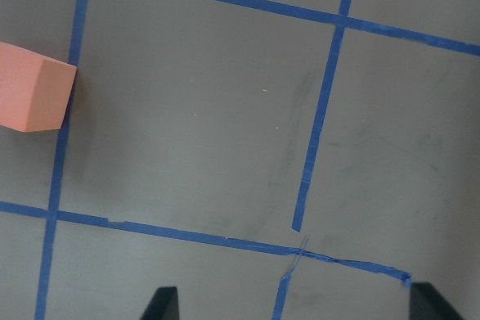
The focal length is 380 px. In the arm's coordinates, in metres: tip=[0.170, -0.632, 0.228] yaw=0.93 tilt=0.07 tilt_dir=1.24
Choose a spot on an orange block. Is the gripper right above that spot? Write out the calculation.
Orange block: at (35, 81)
Where the gripper would land: (261, 195)
Gap right in the image ≈ -0.182 m
Gap up in the image ≈ 0.111 m
Image right, in the arm's axes = (cos(yaw), sin(yaw)) = (cos(0.93), sin(0.93)) = (0.598, 0.802)
Image up, in the arm's axes = (-sin(yaw), cos(yaw)) = (-0.802, 0.598)
Move = gap right × image right + gap up × image up = -0.182 × (0.598, 0.802) + 0.111 × (-0.802, 0.598) = (-0.198, -0.080) m
Target = tip + move = (0.170, -0.632) + (-0.198, -0.080) = (-0.028, -0.712) m
Length of the move = √((-0.198)² + (-0.080)²) = 0.214 m
Lined up (within 0.02 m)? 0.214 ≥ 0.02, so no
